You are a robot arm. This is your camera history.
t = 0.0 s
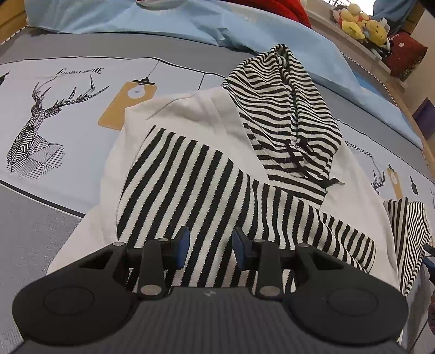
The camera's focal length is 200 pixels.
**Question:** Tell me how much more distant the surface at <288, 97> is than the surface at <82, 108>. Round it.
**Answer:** 0.08 metres

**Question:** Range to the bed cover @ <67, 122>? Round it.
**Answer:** 0.24 metres

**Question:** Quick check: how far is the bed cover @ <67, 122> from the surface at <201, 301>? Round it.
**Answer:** 0.31 metres

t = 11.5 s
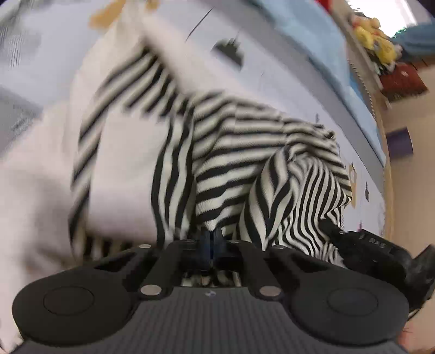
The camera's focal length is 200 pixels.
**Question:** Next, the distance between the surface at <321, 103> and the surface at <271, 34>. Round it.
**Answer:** 0.20 metres

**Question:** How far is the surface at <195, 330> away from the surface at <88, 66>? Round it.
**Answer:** 0.22 metres

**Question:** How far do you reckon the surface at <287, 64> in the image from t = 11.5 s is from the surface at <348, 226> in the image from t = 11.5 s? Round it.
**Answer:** 0.39 metres

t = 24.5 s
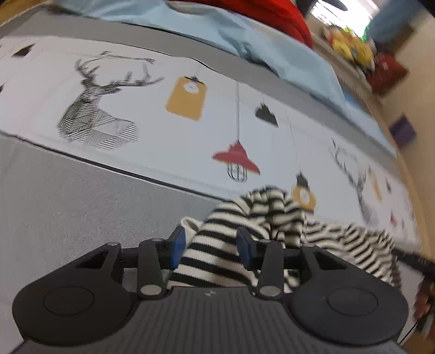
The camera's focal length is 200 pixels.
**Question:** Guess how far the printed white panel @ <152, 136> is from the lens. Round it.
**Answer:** 0.24 metres

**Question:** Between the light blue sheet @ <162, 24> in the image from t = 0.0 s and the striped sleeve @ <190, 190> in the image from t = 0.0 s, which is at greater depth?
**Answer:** The light blue sheet

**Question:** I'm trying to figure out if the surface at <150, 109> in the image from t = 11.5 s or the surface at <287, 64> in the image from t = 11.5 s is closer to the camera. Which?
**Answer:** The surface at <150, 109> in the image from t = 11.5 s

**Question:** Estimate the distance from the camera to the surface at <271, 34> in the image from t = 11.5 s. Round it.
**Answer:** 0.35 metres

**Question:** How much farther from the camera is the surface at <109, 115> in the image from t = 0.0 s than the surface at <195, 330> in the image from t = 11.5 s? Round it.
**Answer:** 0.22 metres

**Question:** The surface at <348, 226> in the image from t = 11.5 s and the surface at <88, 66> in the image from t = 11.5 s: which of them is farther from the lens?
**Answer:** The surface at <348, 226> in the image from t = 11.5 s

